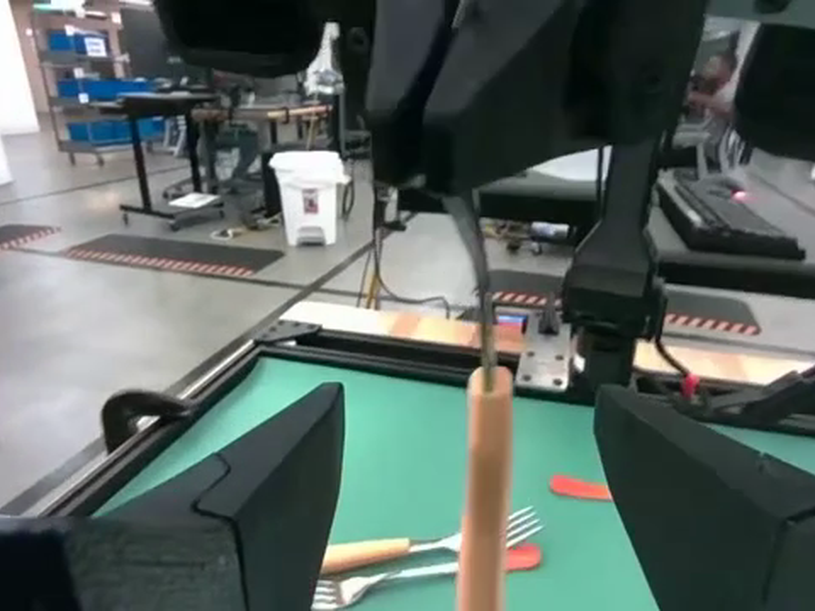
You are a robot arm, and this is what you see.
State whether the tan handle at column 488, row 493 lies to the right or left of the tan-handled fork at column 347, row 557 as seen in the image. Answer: Right.
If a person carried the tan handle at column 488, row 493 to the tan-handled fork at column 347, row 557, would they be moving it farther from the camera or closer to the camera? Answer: Farther.
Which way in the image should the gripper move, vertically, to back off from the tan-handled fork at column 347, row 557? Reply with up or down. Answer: Up.
